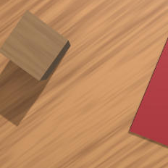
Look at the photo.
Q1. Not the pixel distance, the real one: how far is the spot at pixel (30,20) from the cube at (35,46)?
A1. 20 mm

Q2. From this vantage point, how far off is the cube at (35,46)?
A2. 184 mm

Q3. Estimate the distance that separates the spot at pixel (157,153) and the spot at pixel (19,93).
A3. 147 mm

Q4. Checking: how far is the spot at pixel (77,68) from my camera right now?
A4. 224 mm

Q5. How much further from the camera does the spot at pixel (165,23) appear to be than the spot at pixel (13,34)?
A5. 40 mm

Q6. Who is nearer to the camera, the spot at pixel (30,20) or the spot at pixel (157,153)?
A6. The spot at pixel (30,20)

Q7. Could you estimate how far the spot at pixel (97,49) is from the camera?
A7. 224 mm

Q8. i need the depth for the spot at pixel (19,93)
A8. 225 mm

